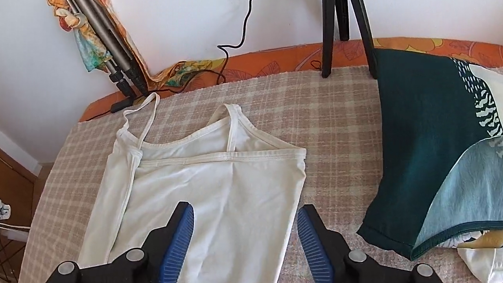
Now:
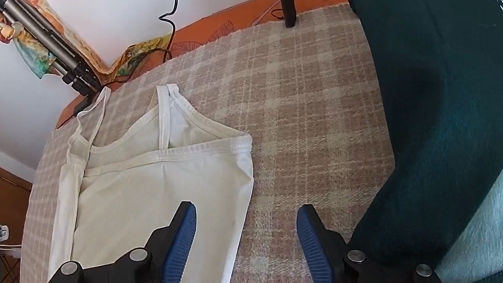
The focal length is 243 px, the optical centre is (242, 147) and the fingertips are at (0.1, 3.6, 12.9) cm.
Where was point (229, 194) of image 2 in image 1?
[289, 185]
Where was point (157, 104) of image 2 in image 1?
[226, 117]
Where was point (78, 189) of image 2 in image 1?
[133, 176]
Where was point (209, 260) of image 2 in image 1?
[275, 234]
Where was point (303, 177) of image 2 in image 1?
[335, 177]
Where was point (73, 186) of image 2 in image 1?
[126, 173]
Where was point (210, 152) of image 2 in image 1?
[274, 157]
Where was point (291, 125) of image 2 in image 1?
[326, 146]
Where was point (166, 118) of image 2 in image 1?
[235, 129]
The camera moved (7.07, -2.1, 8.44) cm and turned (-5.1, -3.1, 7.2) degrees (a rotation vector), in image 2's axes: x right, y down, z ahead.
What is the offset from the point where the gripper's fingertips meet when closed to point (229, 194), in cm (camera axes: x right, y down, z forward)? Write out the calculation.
Match in image 1: (289, 185)
Lens distortion: small
With the camera's turn undone = (289, 185) rotated by (5.1, 3.1, -7.2) degrees = (305, 156)
Shift in x = 305 - 229 = 76 px
Pixels from centre = 305 - 242 = 63 px
Depth = (focal length · move right - pixels from centre · move ahead) / shift = (243 · 7.07 - 63 · 8.44) / 76 = (1718.01 - 531.72) / 76 = 1186.29 / 76 = 15.6 cm
Right of the camera = (x - centre x) · depth / focal length = (229 - 242) · 15.6 / 243 = -0.8 cm
Down from the camera = (y - centre y) · depth / focal length = (194 - 147) · 15.6 / 243 = 3.0 cm
From the fingertips = (right, down, depth) - fingertips = (-0.8, 3.0, 15.6) - (0.1, 3.6, 12.9) = (-0.9, -0.6, 2.7) cm
Between the fingers? no
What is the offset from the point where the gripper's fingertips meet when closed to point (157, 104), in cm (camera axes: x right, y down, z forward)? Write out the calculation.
Match in image 1: (226, 117)
Lens distortion: small
With the camera's turn undone = (226, 117) rotated by (5.1, 3.1, -7.2) degrees = (234, 96)
Shift in x = 234 - 157 = 77 px
Pixels from centre = 234 - 242 = -8 px
Depth = (focal length · move right - pixels from centre · move ahead) / shift = (243 · 7.07 - (-8) · 8.44) / 77 = (1718.01 - (-67.52)) / 77 = 1785.53 / 77 = 23.2 cm
Right of the camera ≈ -8.6 cm
Down from the camera ≈ -4.3 cm
From the fingertips = (right, down, depth) - fingertips = (-8.6, -4.3, 23.2) - (0.1, 3.6, 12.9) = (-8.7, -7.9, 10.3) cm
Between the fingers? no
